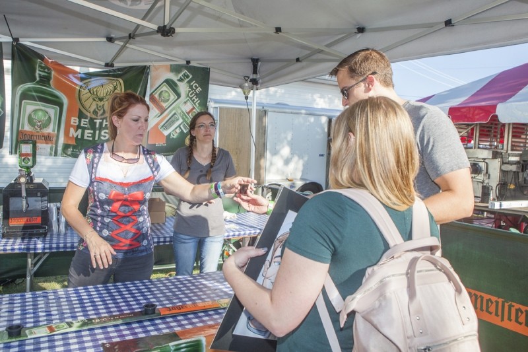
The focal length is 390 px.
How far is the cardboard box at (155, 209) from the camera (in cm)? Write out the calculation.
Opposite edges: (157, 197), (157, 223)
Physical size ≈ 31.6 cm
Apparent size = 223 - 197 = 26 px
Depth = focal length · physical size / apparent size = 390 · 31.6 / 26 = 474.0 cm
